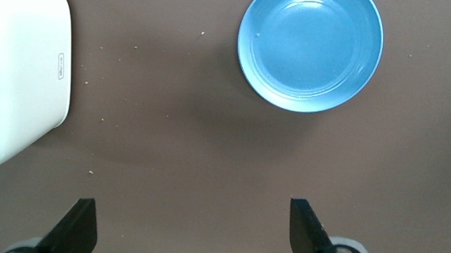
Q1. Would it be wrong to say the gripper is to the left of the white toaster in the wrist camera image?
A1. yes

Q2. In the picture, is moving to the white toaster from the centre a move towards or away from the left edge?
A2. towards

